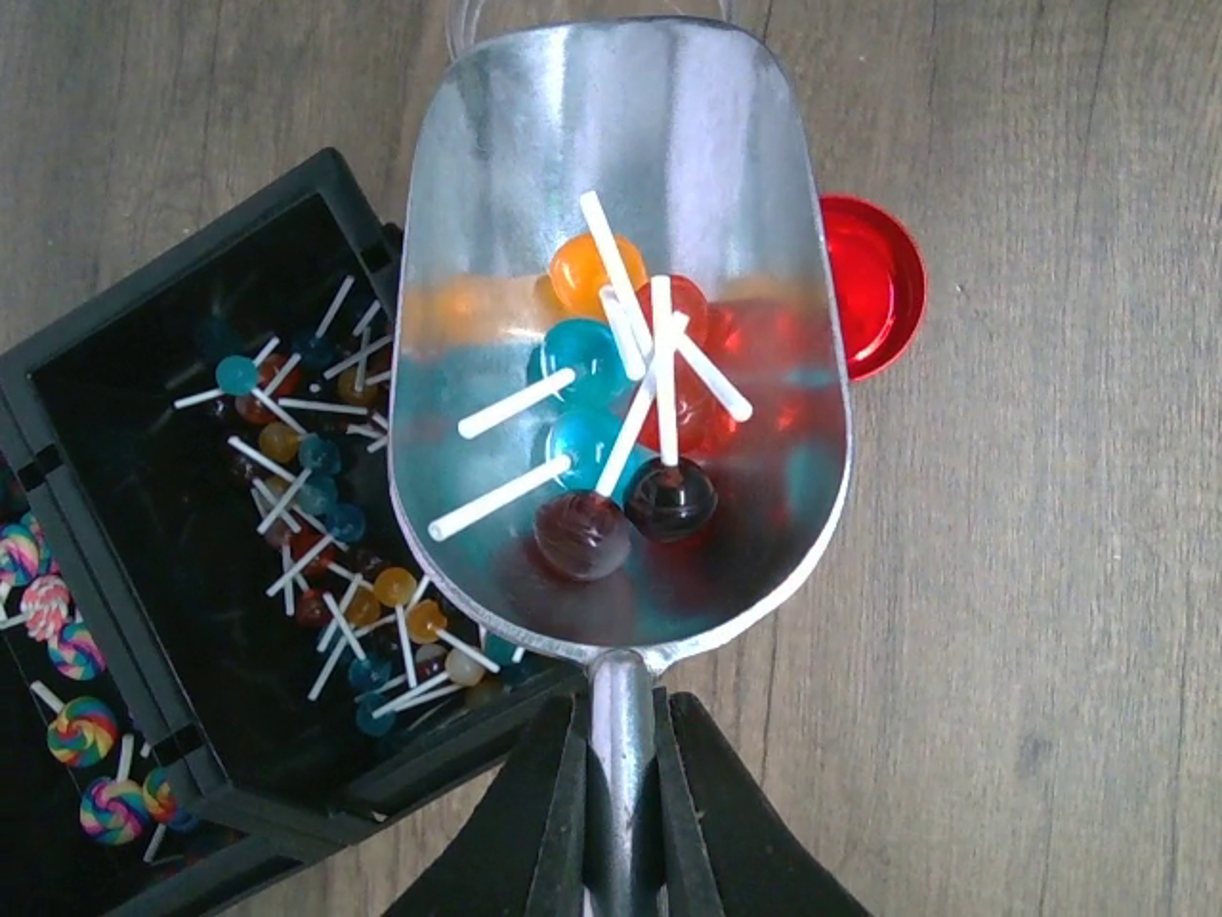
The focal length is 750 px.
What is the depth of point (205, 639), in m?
0.223
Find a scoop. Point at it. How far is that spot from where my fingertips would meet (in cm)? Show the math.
Where the fingertips would meet: pixel (623, 738), depth ≈ 9.5 cm
Scoop: pixel (669, 115), depth ≈ 12.6 cm
Forward = object depth − fingertip depth = 12.6 − 9.5 = 3.1 cm
Right of the fingertips ≈ 0.8 cm
Down from the fingertips ≈ -9.4 cm
Total distance = √(forward² + right² + down²) = √(3.1² + 0.8² + (-9.4)²) = 9.9 cm
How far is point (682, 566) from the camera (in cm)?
10.4
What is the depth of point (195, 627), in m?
0.221
